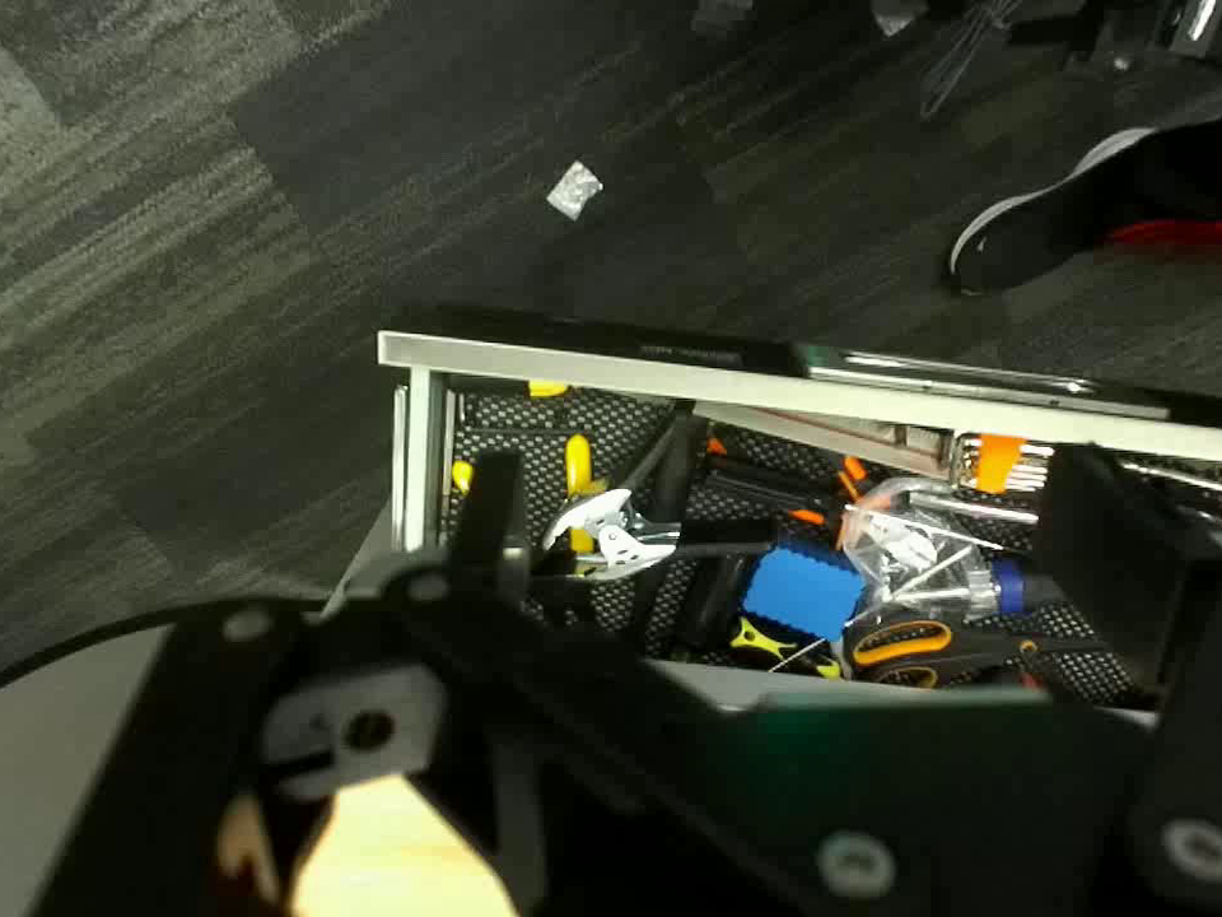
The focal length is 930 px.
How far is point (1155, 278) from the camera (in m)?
1.291
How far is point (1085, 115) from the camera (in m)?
1.208
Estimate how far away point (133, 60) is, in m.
1.193
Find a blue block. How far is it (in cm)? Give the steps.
Position in the image: (806, 583)
Edge pixels: (755, 569), (856, 604)
Size in the image = √((856 − 755)² + (604 − 569)²) = 107 px
True size ≈ 6.3 cm
Depth = focal length × true size / size in the image = 930 × 6.3 / 107 = 54.8 cm
